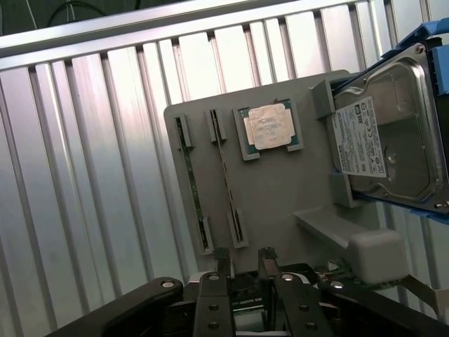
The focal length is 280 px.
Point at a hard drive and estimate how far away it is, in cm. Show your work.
Location: (384, 129)
Edge pixels: (373, 68), (396, 202)
Size in the image = √((396 − 373)² + (202 − 68)²) = 136 px
Physical size ≈ 10.0 cm
Depth = focal length × physical size ÷ size in the image = 280 × 10.0 ÷ 136 = 20.6 cm
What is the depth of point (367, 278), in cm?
16.6
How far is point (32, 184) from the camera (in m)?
0.304
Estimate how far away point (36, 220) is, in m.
0.305
